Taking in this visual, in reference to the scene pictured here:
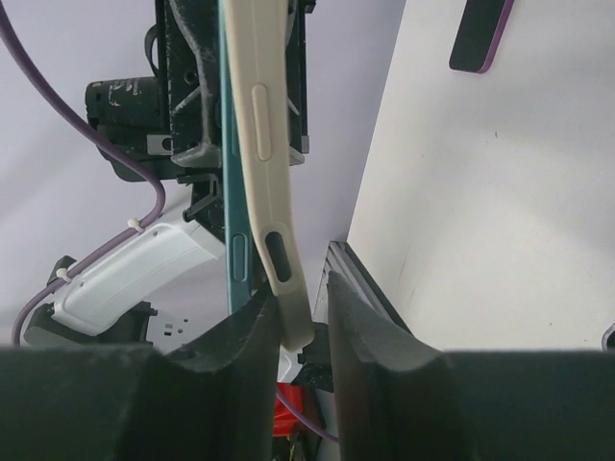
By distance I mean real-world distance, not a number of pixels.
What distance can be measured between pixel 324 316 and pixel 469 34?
23.83 inches

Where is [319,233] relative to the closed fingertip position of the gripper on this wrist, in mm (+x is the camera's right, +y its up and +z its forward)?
(25, 22, 676)

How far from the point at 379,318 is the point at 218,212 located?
0.721 feet

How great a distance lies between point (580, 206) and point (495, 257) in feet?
0.32

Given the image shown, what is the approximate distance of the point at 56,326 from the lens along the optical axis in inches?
13.02

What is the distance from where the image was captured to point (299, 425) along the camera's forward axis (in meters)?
0.86

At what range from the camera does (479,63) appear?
0.40 metres

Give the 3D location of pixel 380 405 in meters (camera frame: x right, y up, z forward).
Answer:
(0.010, -0.023, 0.051)

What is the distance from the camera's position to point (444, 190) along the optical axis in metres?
0.45

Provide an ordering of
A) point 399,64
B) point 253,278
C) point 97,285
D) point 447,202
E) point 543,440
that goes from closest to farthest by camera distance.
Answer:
point 543,440 → point 253,278 → point 97,285 → point 447,202 → point 399,64

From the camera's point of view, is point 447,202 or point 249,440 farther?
point 447,202

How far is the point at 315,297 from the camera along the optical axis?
35.61 inches

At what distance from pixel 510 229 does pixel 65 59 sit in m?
0.66

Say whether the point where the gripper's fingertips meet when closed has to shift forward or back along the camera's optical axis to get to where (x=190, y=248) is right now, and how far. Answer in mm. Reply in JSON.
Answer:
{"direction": "forward", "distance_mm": 162}

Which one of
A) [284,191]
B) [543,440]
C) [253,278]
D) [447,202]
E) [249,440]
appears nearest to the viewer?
[543,440]

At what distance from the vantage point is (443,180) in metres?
0.46

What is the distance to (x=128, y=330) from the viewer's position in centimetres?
40.2

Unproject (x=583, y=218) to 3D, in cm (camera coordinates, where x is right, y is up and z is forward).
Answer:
(21.2, 1.3, 28.6)

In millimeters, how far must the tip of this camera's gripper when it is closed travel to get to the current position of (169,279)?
221

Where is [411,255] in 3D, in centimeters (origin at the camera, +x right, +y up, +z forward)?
(14.2, -2.8, 51.7)

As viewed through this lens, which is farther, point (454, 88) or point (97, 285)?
point (454, 88)

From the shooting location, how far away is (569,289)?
0.966 feet

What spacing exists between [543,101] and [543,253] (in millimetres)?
134

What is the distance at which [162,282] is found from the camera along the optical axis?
1.094 feet

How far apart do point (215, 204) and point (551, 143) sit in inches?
11.23

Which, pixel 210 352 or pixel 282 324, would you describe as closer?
pixel 210 352

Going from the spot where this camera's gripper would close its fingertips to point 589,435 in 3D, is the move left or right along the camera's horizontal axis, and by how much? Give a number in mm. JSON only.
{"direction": "right", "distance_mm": 23}
